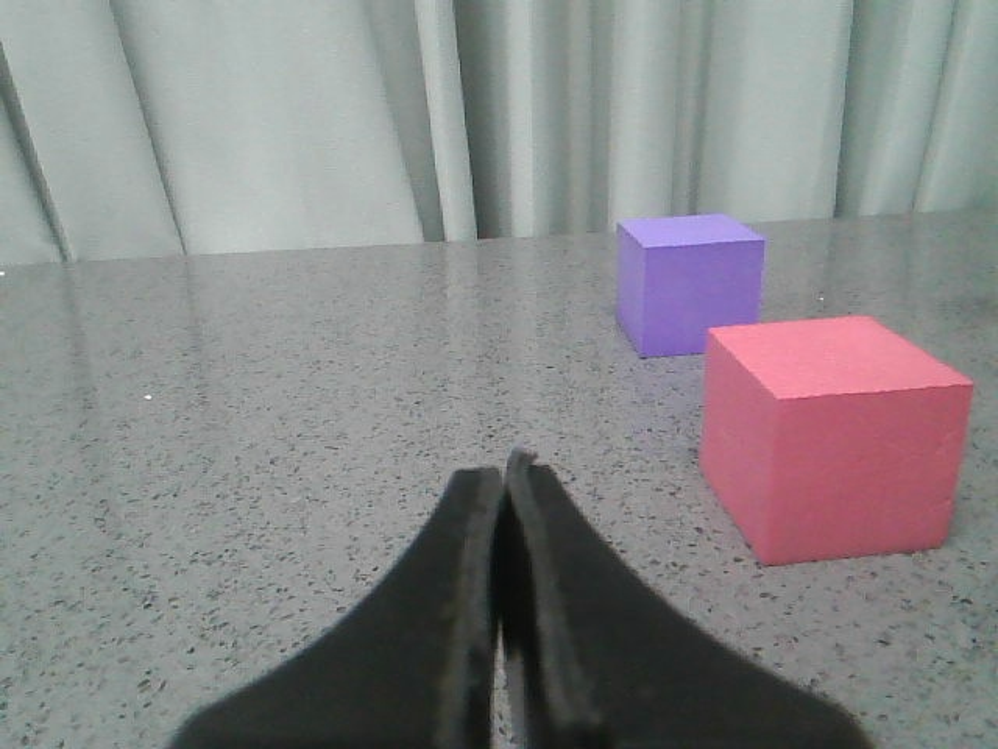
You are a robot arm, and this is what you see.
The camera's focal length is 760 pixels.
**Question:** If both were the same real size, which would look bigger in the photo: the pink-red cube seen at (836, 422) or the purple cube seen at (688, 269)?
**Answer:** the pink-red cube

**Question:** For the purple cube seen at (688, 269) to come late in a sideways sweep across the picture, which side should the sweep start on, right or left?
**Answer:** left

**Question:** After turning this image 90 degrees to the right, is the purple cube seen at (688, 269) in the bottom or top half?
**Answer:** bottom

